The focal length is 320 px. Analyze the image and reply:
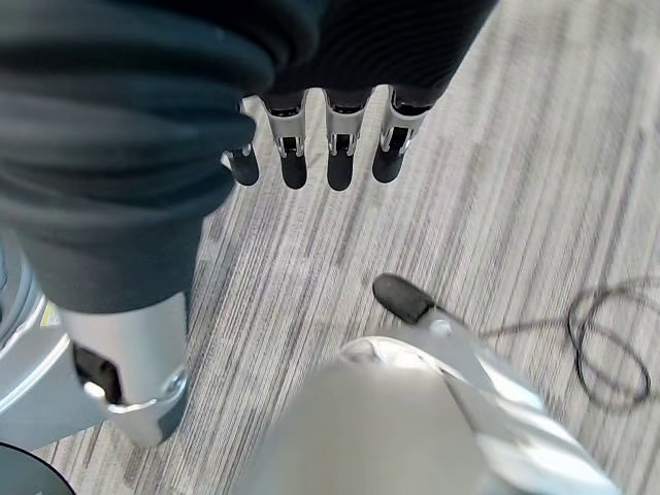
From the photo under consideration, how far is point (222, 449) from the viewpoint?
68.3 centimetres

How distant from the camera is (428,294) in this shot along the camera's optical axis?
61.2cm

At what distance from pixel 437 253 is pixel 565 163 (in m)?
0.271

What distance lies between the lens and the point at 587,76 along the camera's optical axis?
0.582m

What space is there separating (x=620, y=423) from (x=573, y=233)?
32.5cm

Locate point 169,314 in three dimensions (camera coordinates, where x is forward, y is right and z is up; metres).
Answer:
(0.070, -0.031, -0.011)

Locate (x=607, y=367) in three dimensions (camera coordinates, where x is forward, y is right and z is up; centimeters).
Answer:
(54.5, 49.8, -17.8)

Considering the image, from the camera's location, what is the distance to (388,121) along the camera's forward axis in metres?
0.134

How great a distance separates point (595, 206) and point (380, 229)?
0.371 meters

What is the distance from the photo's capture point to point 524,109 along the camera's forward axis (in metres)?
0.602

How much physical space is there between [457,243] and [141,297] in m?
0.627

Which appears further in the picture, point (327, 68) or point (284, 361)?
point (284, 361)

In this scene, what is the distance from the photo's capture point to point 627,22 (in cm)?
56.9

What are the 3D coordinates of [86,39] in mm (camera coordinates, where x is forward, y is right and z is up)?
(39, -28, 27)

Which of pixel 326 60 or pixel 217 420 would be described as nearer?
pixel 326 60

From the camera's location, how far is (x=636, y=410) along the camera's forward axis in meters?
0.527

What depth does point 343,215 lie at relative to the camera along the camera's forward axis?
65.9 cm

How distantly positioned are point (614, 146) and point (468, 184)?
246 mm

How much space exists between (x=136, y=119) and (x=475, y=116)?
712 millimetres

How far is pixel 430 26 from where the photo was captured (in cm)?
6.8

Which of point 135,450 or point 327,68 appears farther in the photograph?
point 135,450
